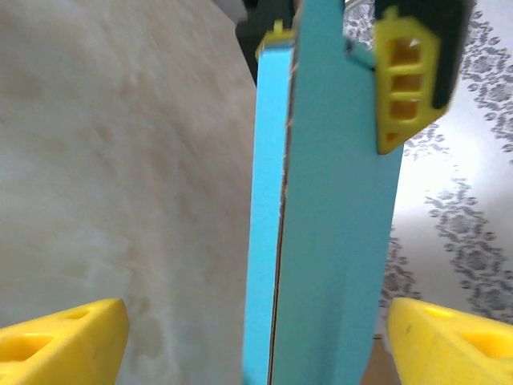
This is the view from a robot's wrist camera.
Q1. How far would my fingertips travel in a straight line to get to the brown cardboard box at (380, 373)?
Options: 79 mm | 170 mm | 366 mm
A1. 366 mm

